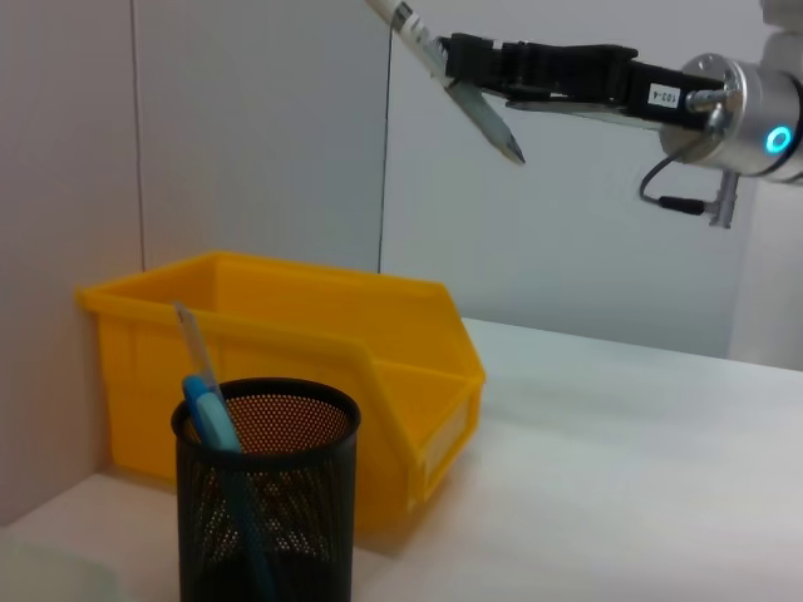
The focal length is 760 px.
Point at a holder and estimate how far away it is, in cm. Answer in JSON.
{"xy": [266, 491], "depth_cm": 31.2}
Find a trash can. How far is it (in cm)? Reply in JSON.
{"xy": [290, 340], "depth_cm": 40.7}
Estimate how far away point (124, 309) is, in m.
0.444
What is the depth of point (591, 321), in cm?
86.8
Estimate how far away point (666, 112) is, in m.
0.392
